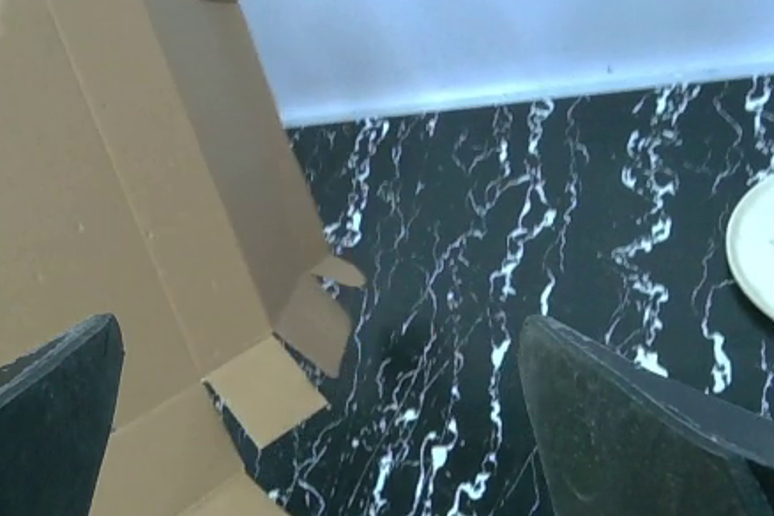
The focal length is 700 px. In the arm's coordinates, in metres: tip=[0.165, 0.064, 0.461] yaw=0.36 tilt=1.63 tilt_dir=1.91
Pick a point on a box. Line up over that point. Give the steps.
Box: pixel (6, 151)
Spot straight below the gripper: below the picture
Gap right in the picture ≈ -0.195 m
Gap up in the picture ≈ 0.195 m
Picture right, in the arm's axes = (cos(yaw), sin(yaw)) = (cos(0.36), sin(0.36)) = (0.936, 0.352)
Picture up, in the arm's axes = (-sin(yaw), cos(yaw)) = (-0.352, 0.936)
Move = gap right × picture right + gap up × picture up = -0.195 × (0.936, 0.352) + 0.195 × (-0.352, 0.936) = (-0.251, 0.114) m
Target = tip + move = (0.165, 0.064) + (-0.251, 0.114) = (-0.086, 0.178) m
Distance to move = √((-0.251)² + 0.114²) = 0.276 m
Lined up already (within 0.02 m)? 0.276 ≥ 0.02, so no
